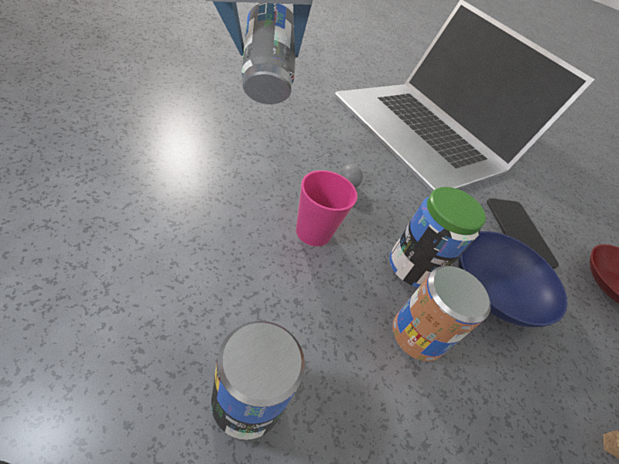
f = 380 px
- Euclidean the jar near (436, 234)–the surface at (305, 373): 9.1 inches.
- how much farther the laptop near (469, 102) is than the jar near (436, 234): 15.5 inches.
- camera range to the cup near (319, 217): 19.9 inches.
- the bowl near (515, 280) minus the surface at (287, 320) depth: 5.5 inches.
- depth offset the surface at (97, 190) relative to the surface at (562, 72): -8.1 inches.
